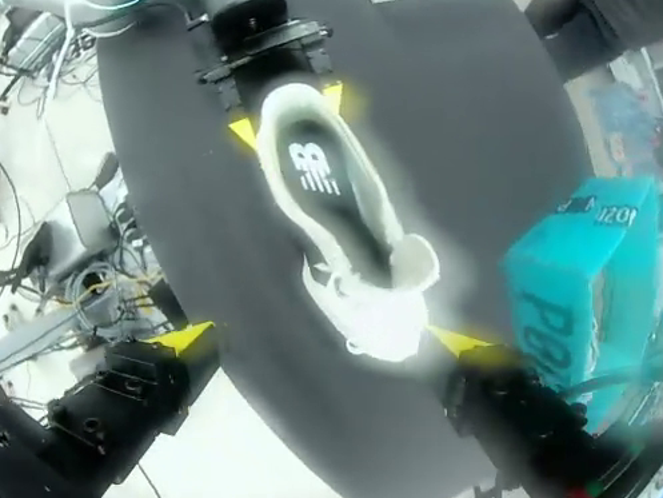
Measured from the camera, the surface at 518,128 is 31.5 cm away.
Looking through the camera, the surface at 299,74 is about 27.4 cm away.
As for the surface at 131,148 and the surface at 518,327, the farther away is the surface at 518,327.
